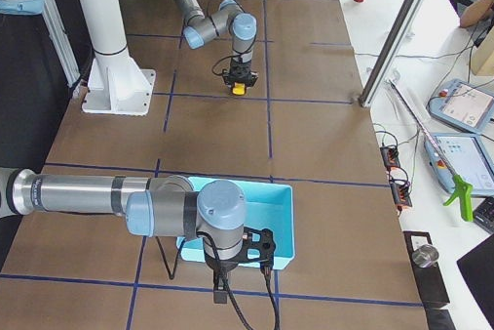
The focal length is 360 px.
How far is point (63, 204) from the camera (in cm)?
72.0
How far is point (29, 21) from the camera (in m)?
1.249
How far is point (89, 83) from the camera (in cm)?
147.0
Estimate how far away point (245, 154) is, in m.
1.299
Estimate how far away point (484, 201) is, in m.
1.299
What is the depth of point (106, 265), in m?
1.058
